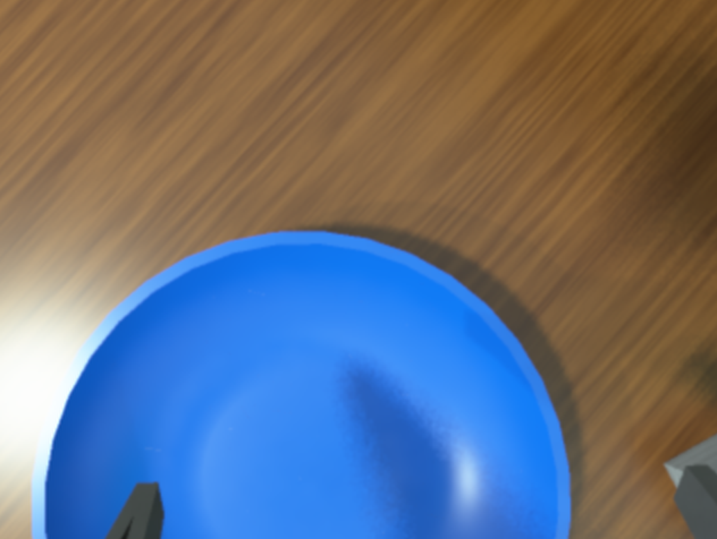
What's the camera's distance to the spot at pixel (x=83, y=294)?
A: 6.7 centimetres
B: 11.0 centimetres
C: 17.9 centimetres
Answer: C
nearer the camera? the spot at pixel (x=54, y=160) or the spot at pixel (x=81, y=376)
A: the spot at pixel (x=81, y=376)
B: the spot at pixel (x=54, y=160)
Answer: A
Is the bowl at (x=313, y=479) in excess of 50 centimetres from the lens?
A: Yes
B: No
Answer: B
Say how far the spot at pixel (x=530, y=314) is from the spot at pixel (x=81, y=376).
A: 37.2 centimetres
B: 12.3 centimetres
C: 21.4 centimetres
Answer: B
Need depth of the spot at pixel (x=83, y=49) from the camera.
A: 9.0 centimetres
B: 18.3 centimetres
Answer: B
